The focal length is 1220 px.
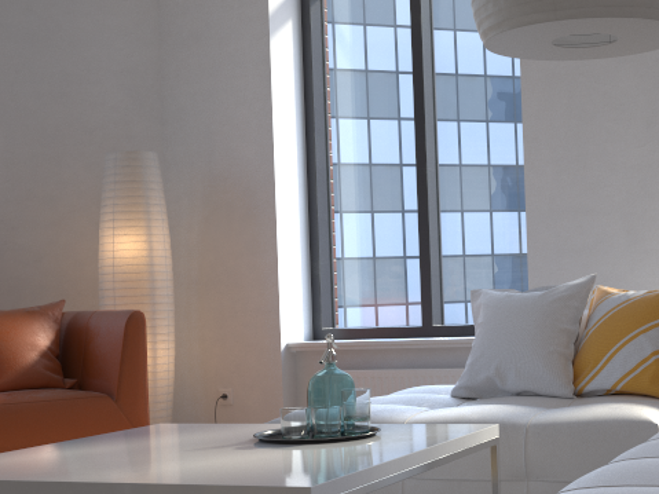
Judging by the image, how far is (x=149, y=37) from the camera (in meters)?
6.47

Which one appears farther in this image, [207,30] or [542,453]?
[207,30]

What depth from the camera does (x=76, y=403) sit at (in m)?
5.02

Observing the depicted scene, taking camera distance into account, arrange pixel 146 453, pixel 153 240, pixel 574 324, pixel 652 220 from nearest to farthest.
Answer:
pixel 146 453, pixel 574 324, pixel 652 220, pixel 153 240

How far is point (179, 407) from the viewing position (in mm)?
6378

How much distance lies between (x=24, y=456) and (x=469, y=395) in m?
1.84

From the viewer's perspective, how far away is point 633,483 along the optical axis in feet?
7.46

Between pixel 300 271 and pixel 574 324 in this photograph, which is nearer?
pixel 574 324

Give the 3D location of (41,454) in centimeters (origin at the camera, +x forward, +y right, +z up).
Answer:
(308, -70, -51)

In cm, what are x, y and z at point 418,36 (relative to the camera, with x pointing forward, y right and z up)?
(619, 45, 106)

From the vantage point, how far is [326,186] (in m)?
6.54

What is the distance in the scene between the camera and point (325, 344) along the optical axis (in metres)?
6.07

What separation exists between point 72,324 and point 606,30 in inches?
129

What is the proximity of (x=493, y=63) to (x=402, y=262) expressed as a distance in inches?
43.9

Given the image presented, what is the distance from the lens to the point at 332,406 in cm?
313

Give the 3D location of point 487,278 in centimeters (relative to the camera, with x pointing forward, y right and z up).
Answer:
(612, 80, -16)

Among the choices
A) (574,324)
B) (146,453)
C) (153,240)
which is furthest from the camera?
(153,240)

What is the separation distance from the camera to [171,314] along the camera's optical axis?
5956 mm

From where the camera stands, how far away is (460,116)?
6.21m

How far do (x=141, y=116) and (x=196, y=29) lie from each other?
0.53 metres

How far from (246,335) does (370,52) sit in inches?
63.3

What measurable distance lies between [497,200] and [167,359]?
1800 millimetres

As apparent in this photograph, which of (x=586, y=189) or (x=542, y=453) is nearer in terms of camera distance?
(x=542, y=453)
